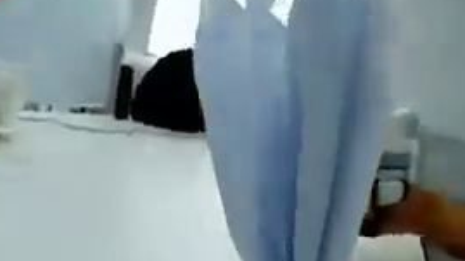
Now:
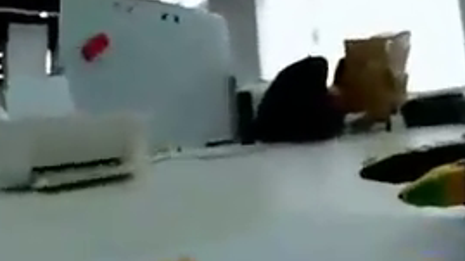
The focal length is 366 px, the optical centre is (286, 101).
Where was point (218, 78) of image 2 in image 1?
[107, 44]
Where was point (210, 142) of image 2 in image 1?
[82, 107]
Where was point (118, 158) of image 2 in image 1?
out of view
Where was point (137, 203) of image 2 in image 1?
[5, 180]
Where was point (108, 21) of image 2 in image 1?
out of view
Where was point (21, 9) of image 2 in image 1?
out of view
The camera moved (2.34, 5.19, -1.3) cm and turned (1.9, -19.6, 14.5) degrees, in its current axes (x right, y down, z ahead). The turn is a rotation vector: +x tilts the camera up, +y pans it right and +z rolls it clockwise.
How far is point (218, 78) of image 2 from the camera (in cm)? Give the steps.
Match in image 1: (107, 44)
Lens distortion: too large to triangulate
Depth by eye ~ 168.4 cm
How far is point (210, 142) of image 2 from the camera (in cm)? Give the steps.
Match in image 1: (82, 107)
Lens distortion: too large to triangulate
Depth by eye ~ 159.4 cm
